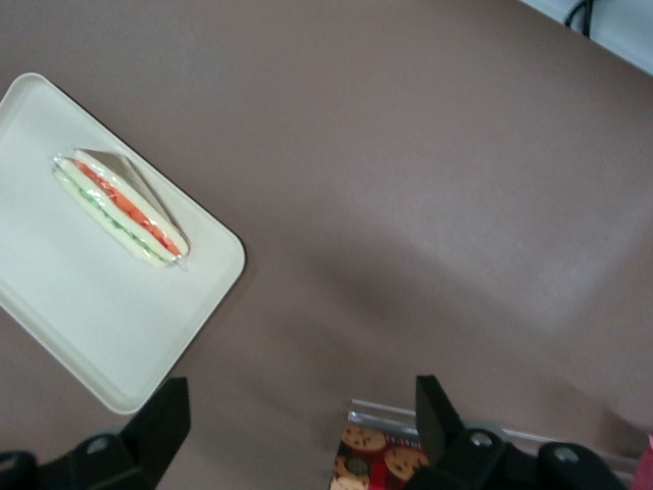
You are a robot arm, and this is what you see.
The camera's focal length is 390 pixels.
Question: In this image, how far are the gripper's fingertips from the cookie packet? Tell me briefly.
Answer: It measures 246 mm.

Question: How far ahead along the tool axis is the sandwich from the TCP? Tell me briefly.
Answer: The sandwich is 283 mm ahead.

Question: What's the horizontal offset of the sandwich from the tool tip in this view? Tell me briefly.
Answer: Should be 223 mm to the left.

